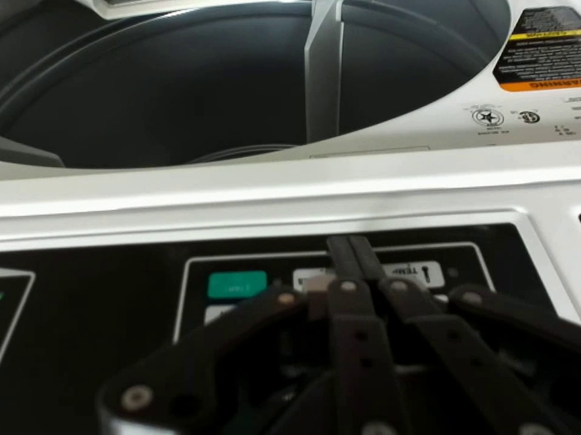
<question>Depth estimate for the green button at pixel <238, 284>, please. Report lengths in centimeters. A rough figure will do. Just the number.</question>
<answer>18</answer>
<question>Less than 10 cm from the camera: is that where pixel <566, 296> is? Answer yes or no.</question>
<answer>No.</answer>
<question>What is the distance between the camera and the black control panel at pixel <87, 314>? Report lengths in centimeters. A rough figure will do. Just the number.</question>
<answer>18</answer>
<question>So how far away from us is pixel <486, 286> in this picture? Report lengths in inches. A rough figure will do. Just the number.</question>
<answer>7</answer>
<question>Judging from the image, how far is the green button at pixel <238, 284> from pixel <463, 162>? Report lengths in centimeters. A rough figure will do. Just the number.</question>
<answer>12</answer>
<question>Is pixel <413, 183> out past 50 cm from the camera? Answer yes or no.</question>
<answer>No.</answer>
